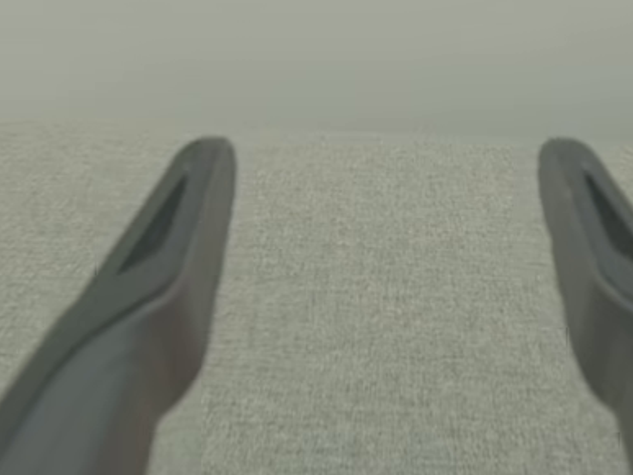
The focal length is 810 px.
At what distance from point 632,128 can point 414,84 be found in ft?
0.653

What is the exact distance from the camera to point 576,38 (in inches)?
25.29

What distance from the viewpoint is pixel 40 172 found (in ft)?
1.308

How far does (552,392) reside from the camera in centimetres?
25.5

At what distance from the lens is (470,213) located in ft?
1.124

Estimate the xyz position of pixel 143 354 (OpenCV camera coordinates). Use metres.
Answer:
(-0.016, 0.010, 0.079)

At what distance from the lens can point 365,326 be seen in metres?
0.286

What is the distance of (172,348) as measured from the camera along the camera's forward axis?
0.084 metres

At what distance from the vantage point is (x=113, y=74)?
73.7 cm

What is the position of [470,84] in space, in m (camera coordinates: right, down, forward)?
(0.135, -0.133, 0.684)

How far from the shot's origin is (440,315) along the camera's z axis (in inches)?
11.33

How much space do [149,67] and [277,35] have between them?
0.125m

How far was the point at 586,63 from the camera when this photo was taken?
654 mm

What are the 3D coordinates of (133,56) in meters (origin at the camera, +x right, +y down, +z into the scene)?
(-0.164, -0.163, 0.723)

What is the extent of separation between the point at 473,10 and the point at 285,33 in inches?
6.45
